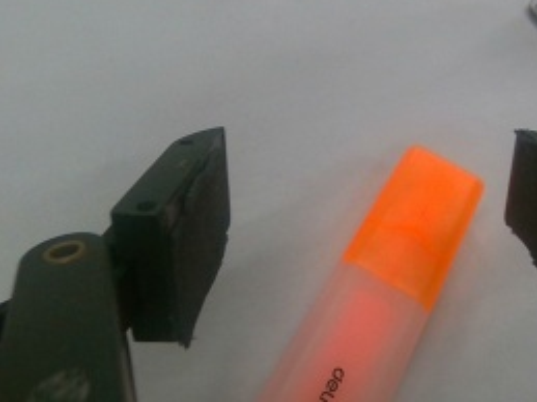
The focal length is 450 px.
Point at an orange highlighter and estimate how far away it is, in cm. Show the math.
Pixel: (343, 365)
Opposite edges: (337, 271), (425, 322)
Apparent size = sqrt((425 - 337)^2 + (322 - 271)^2) = 102 px
Actual size: about 2.3 cm
Depth = focal length * actual size / apparent size = 450 * 2.3 / 102 = 10.1 cm
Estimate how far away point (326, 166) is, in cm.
13.9
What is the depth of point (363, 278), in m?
0.10
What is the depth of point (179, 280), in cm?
6.9
